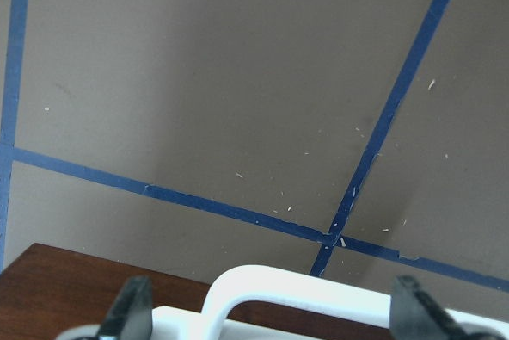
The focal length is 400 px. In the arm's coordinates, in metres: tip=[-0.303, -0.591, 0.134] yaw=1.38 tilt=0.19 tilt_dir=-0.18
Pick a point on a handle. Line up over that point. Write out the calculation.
Handle: pixel (250, 282)
Spot straight below the gripper: (270, 280)
Gap right in the picture ≈ -0.008 m
Gap up in the picture ≈ 0.004 m
Picture right, in the arm's axes = (cos(yaw), sin(yaw)) = (cos(1.38), sin(1.38)) = (0.190, 0.982)
Picture up, in the arm's axes = (-sin(yaw), cos(yaw)) = (-0.982, 0.190)
Move = gap right · picture right + gap up · picture up = -0.008 · (0.190, 0.982) + 0.004 · (-0.982, 0.190) = (-0.005, -0.007) m
Target = tip + move = (-0.303, -0.591) + (-0.005, -0.007) = (-0.308, -0.598) m
Distance to move = √((-0.005)² + (-0.007)²) = 0.009 m
Lined up before the move (within 0.02 m)? 0.009 < 0.02, so yes
